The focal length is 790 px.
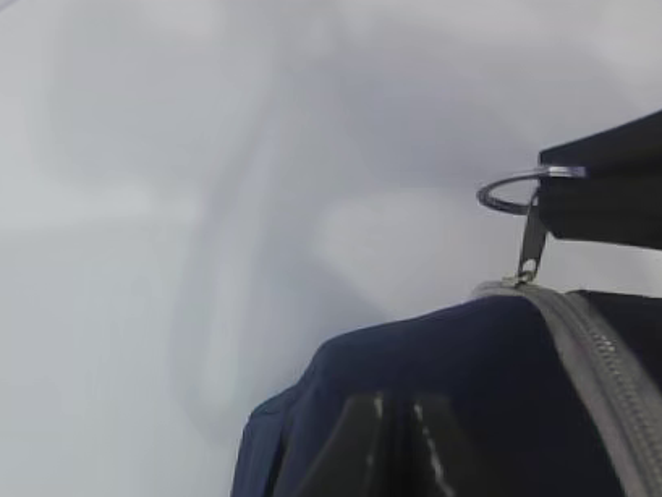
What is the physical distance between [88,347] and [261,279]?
0.080m

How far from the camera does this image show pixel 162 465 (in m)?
0.339

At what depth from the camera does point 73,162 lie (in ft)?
1.275

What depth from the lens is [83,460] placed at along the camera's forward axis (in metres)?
0.341

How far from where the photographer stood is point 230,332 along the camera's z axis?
0.357 meters

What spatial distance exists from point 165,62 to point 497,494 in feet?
1.166

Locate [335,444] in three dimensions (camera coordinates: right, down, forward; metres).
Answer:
(0.001, 0.024, 0.100)

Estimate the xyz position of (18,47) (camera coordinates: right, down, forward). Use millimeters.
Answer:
(-155, -100, 412)

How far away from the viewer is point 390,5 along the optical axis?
41.4cm

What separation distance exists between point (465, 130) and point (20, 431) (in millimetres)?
241

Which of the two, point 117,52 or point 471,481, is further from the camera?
point 117,52

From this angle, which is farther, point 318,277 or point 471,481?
point 318,277

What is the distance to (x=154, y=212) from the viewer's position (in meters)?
0.378

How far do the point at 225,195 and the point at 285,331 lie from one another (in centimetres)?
7.2

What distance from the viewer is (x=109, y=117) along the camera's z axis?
0.396 m

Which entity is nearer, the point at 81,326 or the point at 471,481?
the point at 471,481

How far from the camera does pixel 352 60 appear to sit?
40.4cm

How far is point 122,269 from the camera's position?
1.211 ft

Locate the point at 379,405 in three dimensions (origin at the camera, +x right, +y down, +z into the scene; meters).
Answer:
(0.007, 0.022, 0.111)

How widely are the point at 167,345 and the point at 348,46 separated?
0.174 m

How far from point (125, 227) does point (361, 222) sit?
0.109m
